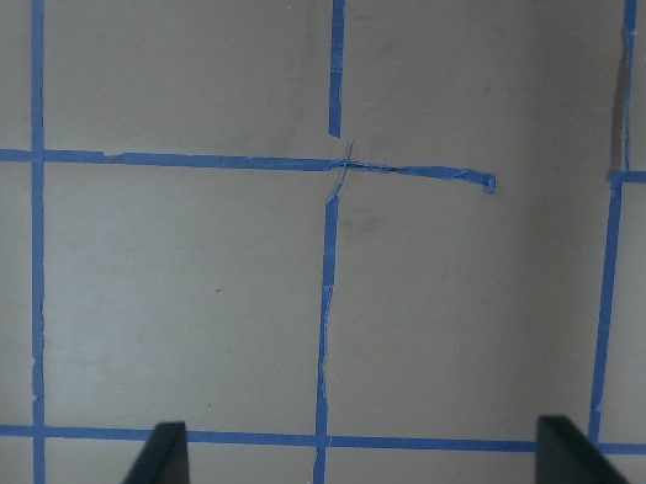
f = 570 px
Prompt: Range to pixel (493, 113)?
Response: Somewhere near 47.1 cm.

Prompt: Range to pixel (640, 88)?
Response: Somewhere near 47.0 cm.

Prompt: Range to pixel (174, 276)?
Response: Somewhere near 48.1 cm.

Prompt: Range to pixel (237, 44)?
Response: Somewhere near 45.9 cm.

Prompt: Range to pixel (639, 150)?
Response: Somewhere near 47.7 cm.

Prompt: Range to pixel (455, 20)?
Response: Somewhere near 46.1 cm.

